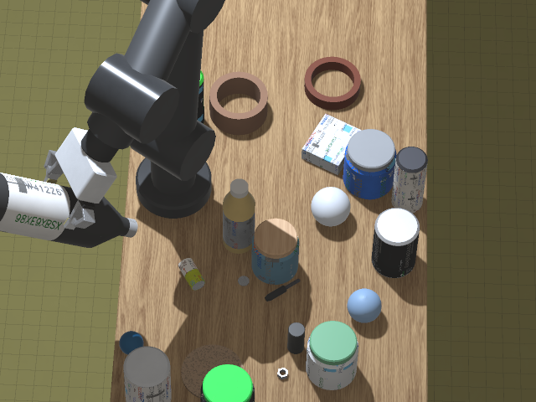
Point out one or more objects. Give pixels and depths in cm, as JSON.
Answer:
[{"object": "jar", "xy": [369, 164], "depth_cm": 406.5}]

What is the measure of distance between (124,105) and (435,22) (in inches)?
71.60

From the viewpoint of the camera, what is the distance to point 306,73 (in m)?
4.258

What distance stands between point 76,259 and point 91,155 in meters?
1.305

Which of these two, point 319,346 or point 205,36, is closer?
point 319,346

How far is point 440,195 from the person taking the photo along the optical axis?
16.678ft

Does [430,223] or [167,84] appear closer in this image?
[167,84]

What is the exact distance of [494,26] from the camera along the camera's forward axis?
532.9 cm

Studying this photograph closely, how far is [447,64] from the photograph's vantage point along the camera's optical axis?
17.289 feet

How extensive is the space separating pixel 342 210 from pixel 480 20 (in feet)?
4.519

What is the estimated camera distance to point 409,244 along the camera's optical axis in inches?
156.61

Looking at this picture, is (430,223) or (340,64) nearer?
(340,64)

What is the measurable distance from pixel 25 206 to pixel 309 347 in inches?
20.85

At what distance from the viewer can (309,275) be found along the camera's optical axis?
159.81 inches

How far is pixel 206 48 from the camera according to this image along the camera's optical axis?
4.314m

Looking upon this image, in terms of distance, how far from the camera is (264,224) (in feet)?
13.117

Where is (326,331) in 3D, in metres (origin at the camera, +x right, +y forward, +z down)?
(0.093, 3.891, 0.209)

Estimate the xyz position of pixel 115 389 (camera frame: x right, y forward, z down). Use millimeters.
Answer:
(-246, 3935, 305)
